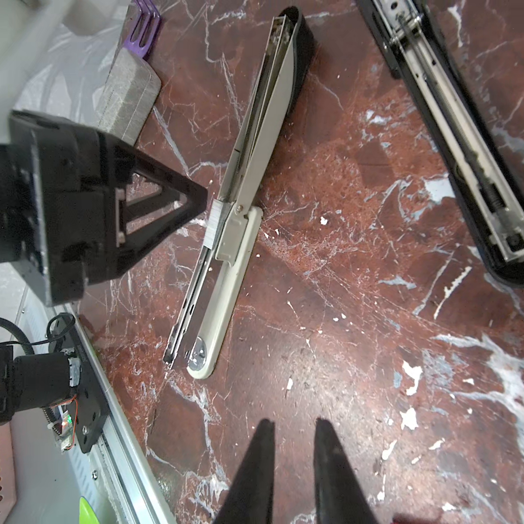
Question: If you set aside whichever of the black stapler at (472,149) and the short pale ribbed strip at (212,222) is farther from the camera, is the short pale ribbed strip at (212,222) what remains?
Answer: No

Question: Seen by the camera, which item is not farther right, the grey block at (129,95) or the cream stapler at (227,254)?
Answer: The grey block

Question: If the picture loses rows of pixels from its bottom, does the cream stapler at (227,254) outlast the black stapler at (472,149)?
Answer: No

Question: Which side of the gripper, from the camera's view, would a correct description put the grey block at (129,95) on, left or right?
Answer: Left

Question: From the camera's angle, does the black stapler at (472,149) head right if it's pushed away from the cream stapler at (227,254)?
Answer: Yes

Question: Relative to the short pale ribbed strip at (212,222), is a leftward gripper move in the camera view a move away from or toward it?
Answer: Toward

